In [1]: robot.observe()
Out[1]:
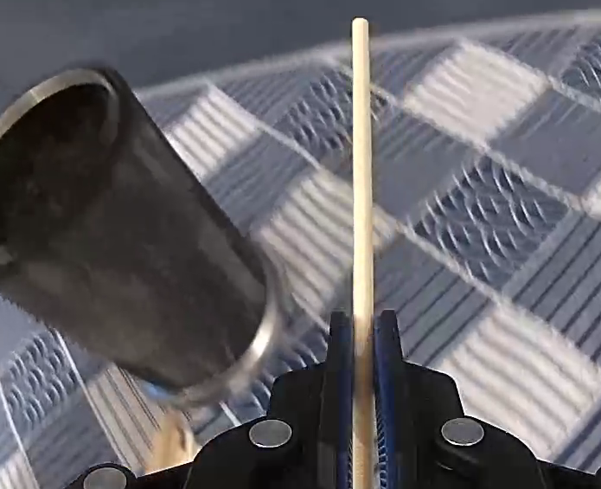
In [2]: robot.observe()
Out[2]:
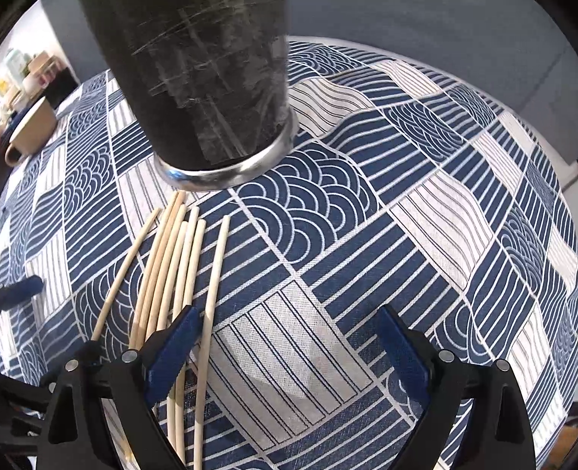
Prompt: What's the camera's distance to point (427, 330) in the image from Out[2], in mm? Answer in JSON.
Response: {"answer_mm": 108}

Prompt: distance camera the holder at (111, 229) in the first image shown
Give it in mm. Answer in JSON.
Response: {"answer_mm": 190}

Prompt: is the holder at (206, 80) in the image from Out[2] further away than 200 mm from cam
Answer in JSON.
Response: {"answer": false}

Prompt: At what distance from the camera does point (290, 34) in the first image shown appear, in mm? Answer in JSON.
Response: {"answer_mm": 404}

